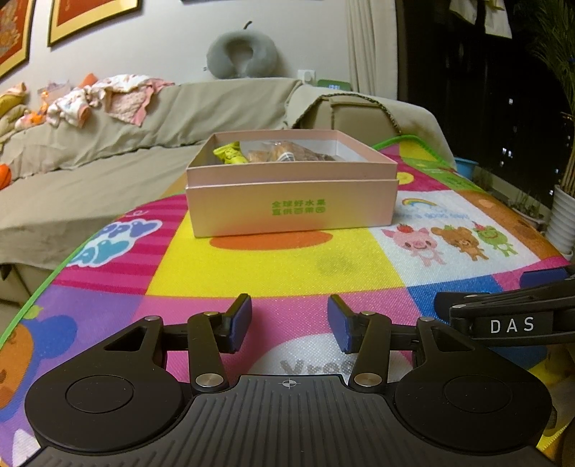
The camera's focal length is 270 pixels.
does the camera sit more than 18 cm from the yellow-green packet located at (230,155)
Reply YES or NO.
Answer: YES.
please estimate depth for point (421,66)
Use centimeters.
Answer: 74.2 cm.
Tell me the distance from the viewpoint to point (496,314). Use centimeters.
Answer: 10.1 cm.
